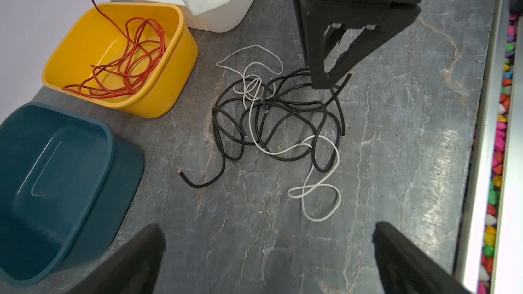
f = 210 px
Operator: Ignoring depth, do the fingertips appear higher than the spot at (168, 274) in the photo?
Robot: Yes.
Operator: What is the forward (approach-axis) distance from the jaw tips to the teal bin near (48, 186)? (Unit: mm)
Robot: 192 mm.
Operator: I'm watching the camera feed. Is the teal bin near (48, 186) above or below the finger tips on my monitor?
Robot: Above.
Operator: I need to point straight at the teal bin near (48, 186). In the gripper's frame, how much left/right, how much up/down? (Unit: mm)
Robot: Left: 330 mm, then down: 151 mm.
